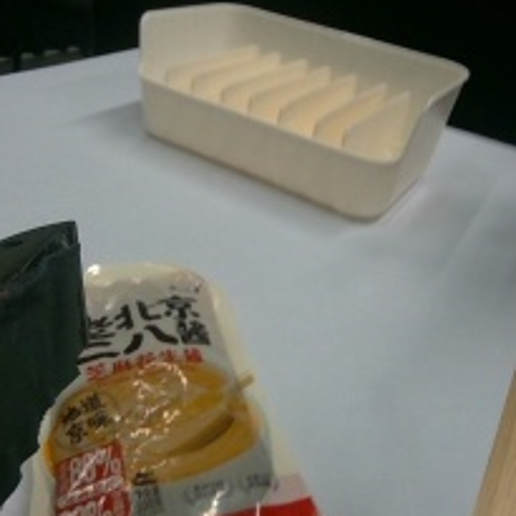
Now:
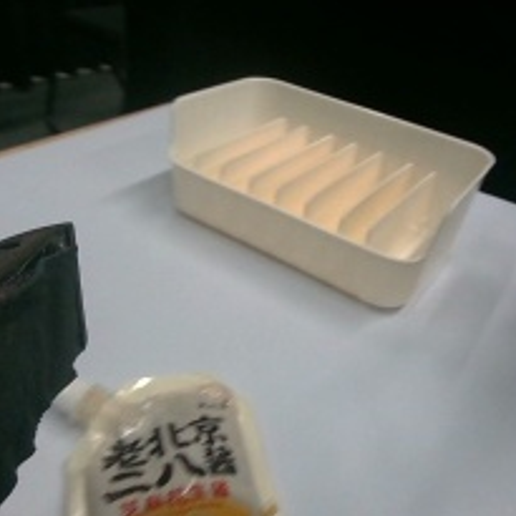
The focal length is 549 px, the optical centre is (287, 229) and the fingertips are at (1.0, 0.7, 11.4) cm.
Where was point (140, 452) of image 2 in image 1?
[107, 326]
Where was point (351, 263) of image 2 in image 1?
[326, 170]
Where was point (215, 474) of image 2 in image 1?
[187, 343]
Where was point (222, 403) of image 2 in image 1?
[194, 288]
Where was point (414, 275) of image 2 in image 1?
[389, 182]
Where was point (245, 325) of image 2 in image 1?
[218, 229]
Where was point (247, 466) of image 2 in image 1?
[221, 342]
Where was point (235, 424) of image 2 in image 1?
[208, 306]
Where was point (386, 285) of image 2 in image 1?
[362, 193]
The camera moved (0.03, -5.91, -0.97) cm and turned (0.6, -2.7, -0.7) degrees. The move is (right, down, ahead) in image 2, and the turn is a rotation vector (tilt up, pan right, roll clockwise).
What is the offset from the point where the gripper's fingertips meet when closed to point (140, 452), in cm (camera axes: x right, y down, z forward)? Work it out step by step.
Match in image 1: (107, 326)
Lens distortion: small
Without the rotation = (107, 326) rotated by (-0.6, 2.7, 0.7) degrees = (134, 328)
Parallax in y = 328 - 452 = -124 px
Pixels from centre = 328 - 229 = 99 px
Depth = (focal length * move down - pixels from centre * move ahead) / parallax = (549 * (-5.91) - 99 * (-0.97)) / (-124) = (-3244.59 - (-96.03)) / (-124) = -3148.56 / (-124) = 25.4 cm
Right of the camera = (x - centre x) * depth / focal length = (140 - 287) * 25.4 / 549 = -6.8 cm
Down from the camera = (y - centre y) * depth / focal length = (452 - 229) * 25.4 / 549 = 10.3 cm
From the fingertips = (right, down, depth) - fingertips = (-6.8, 10.3, 25.4) - (1.0, 0.7, 11.4) = (-7.8, 9.6, 14.0) cm
Between the fingers? no
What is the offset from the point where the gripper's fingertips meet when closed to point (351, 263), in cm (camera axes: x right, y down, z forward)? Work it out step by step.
Match in image 1: (326, 170)
Lens distortion: small
Without the rotation = (326, 170) rotated by (-0.6, 2.7, 0.7) degrees = (353, 176)
Parallax in y = 176 - 263 = -87 px
Pixels from centre = 176 - 229 = -53 px
Depth = (focal length * move down - pixels from centre * move ahead) / parallax = (549 * (-5.91) - (-53) * (-0.97)) / (-87) = (-3244.59 - 51.41) / (-87) = -3296 / (-87) = 37.9 cm
Right of the camera = (x - centre x) * depth / focal length = (351 - 287) * 37.9 / 549 = 4.4 cm
Down from the camera = (y - centre y) * depth / focal length = (263 - 229) * 37.9 / 549 = 2.3 cm
From the fingertips = (right, down, depth) - fingertips = (4.4, 2.3, 37.9) - (1.0, 0.7, 11.4) = (3.4, 1.6, 26.5) cm
Between the fingers? no
